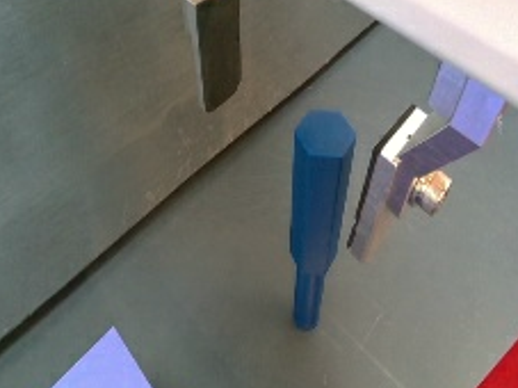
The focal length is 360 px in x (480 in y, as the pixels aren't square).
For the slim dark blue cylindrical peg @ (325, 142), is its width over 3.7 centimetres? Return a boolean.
False
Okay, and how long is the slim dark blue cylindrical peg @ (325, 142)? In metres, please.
Roughly 0.099 metres
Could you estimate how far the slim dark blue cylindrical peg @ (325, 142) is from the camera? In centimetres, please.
Roughly 12.8 centimetres
